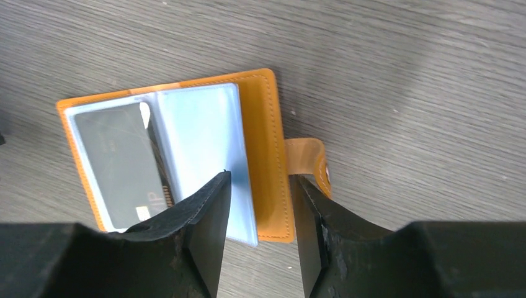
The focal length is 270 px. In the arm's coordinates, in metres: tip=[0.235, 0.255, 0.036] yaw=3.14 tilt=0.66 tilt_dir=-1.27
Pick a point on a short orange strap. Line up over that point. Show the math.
Short orange strap: pixel (304, 149)
Where the gripper would land: (264, 172)
Error right in the picture ≈ 0.023 m
Error up in the picture ≈ 0.013 m
Picture right, in the arm's axes = (cos(yaw), sin(yaw)) = (cos(3.14), sin(3.14)) = (-1.000, 0.002)
Picture up, in the arm's axes = (-sin(yaw), cos(yaw)) = (-0.002, -1.000)
Move = error right * picture right + error up * picture up = 0.023 * (-1.000, 0.002) + 0.013 * (-0.002, -1.000) = (-0.023, -0.013) m
New position = tip + move = (0.235, 0.255) + (-0.023, -0.013) = (0.212, 0.242) m
Length of the move = sqrt((-0.023)^2 + (-0.013)^2) = 0.026 m
Lined up before moving (within 0.02 m)? 0.026 >= 0.02, so no
